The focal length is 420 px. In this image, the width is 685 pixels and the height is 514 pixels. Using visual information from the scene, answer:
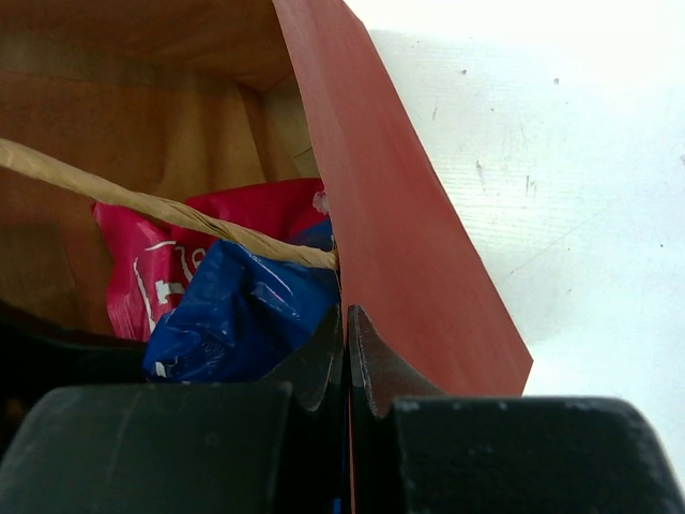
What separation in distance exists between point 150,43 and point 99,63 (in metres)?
0.033

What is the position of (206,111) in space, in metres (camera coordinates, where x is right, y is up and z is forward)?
(-0.109, 0.114, 0.315)

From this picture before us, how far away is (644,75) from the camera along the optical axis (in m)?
0.333

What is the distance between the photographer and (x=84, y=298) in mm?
227

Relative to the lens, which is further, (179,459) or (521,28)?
(521,28)

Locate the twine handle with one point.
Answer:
(161, 209)

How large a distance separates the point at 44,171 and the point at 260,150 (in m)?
0.206

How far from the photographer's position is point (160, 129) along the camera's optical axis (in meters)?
0.287

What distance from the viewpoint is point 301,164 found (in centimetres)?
37.6

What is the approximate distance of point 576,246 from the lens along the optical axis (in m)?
0.352

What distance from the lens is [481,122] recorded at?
14.12 inches

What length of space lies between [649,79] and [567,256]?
153 mm

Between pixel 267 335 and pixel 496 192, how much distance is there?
251 millimetres

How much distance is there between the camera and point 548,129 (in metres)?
0.349

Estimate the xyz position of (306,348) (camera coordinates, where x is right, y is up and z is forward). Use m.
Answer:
(-0.011, -0.020, 0.101)

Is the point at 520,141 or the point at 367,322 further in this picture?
the point at 520,141

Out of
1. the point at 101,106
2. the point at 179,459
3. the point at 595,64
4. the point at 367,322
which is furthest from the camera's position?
the point at 595,64

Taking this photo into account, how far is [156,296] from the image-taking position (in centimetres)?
21.2
